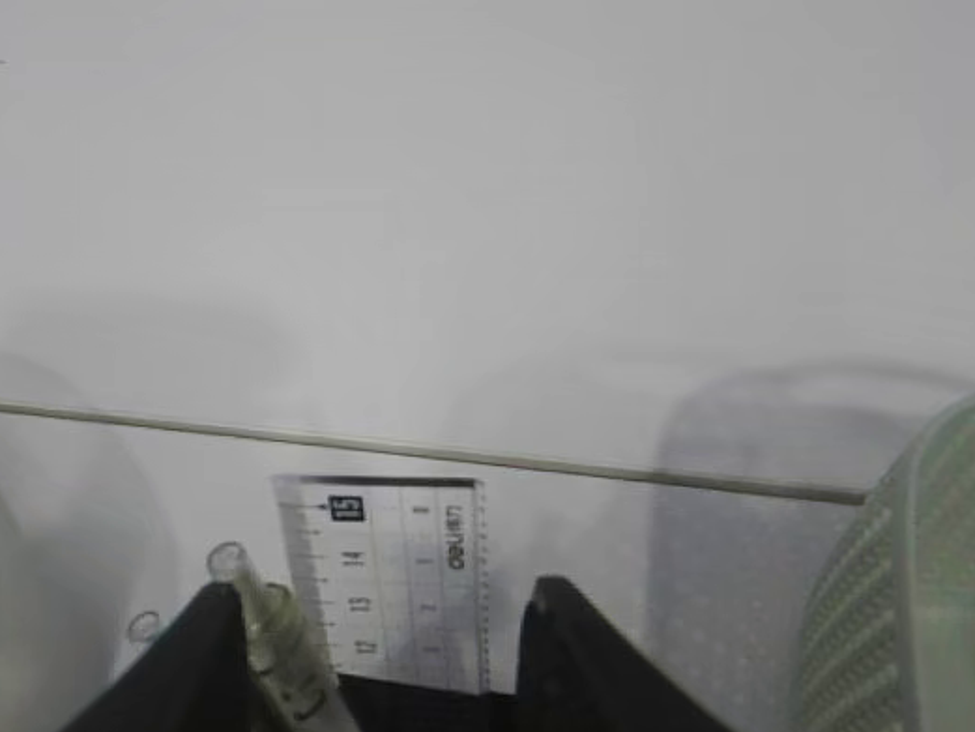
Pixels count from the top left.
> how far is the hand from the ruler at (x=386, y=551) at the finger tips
Roughly 0.4 in.
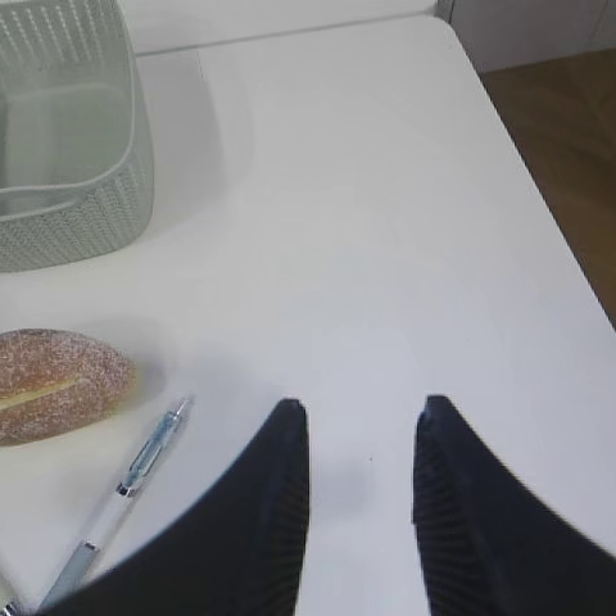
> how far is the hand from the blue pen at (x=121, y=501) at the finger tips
Roughly 11.6 in.
